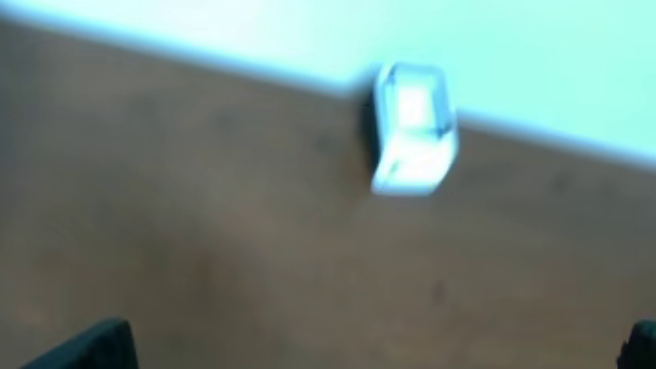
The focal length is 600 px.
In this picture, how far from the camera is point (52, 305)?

Maybe 48.9 centimetres.

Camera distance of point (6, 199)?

The camera is 53.0 centimetres from point (6, 199).

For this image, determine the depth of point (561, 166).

Roughly 79.9 centimetres from the viewpoint.

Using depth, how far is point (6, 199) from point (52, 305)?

They're about 10.9 centimetres apart.

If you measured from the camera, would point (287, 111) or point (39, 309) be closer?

The nearer one is point (39, 309).

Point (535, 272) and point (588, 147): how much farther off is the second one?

Roughly 18.2 centimetres.

